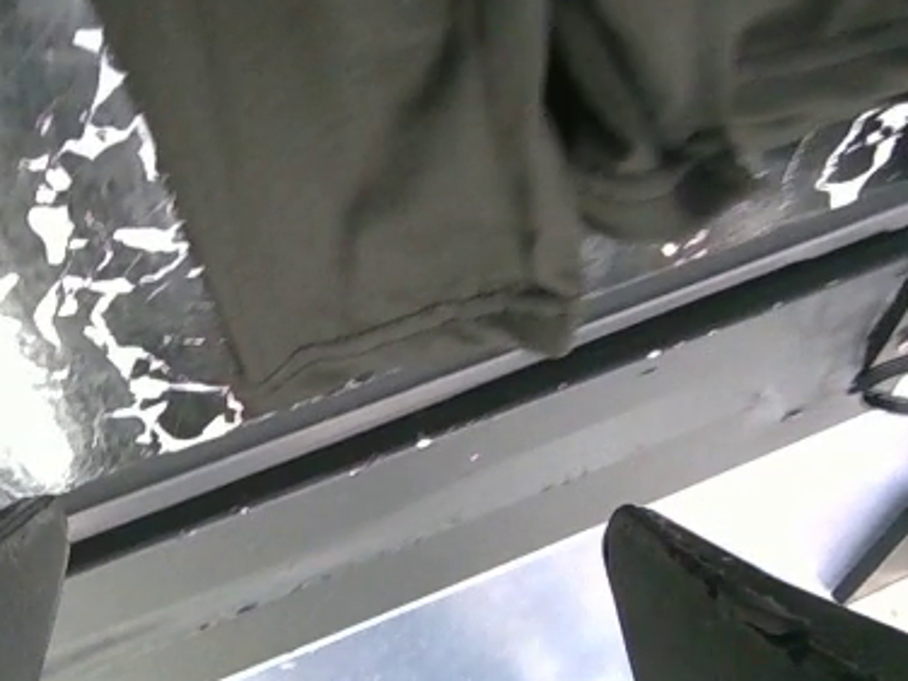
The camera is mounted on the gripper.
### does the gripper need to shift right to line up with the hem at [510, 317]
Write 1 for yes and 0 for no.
1

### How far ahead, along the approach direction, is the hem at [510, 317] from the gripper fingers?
About 84 millimeters

